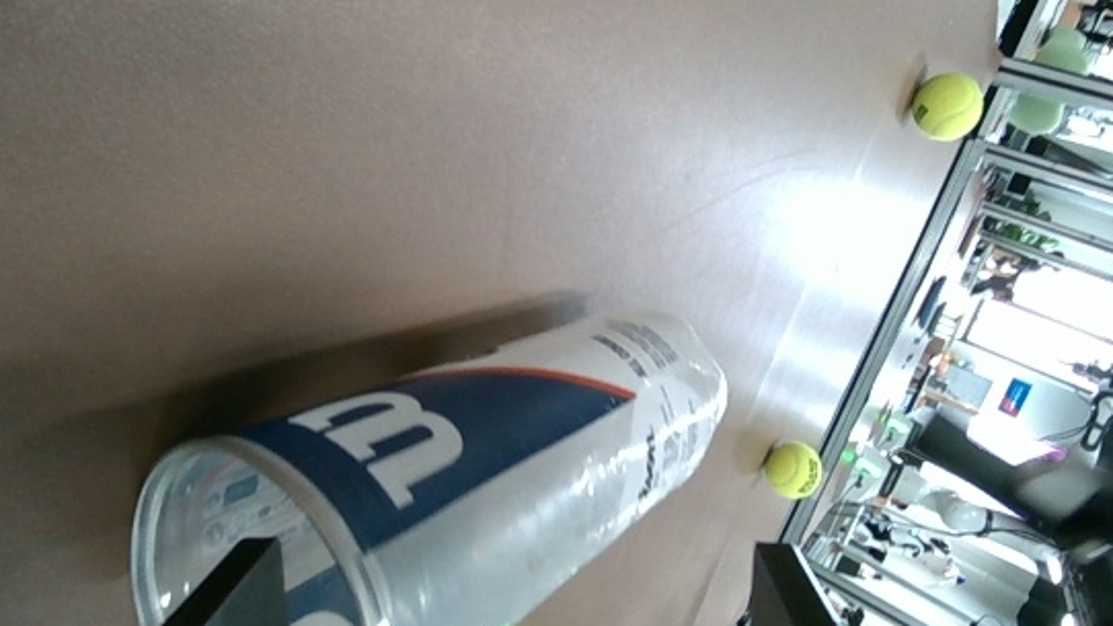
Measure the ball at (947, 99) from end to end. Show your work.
Real size ≈ 6.6 cm
Edge pixels: (947, 74), (947, 140)
Apparent size = 140 − 74 = 66 px
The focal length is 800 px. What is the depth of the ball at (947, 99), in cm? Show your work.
Distance = focal length × real size / apparent size = 800 × 6.6 / 66 = 80.0 cm
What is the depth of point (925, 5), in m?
0.718
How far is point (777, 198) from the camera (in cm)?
54.8
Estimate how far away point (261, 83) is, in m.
0.165
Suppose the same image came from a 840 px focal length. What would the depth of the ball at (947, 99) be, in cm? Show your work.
Distance = focal length × real size / apparent size = 840 × 6.6 / 66 = 84.0 cm
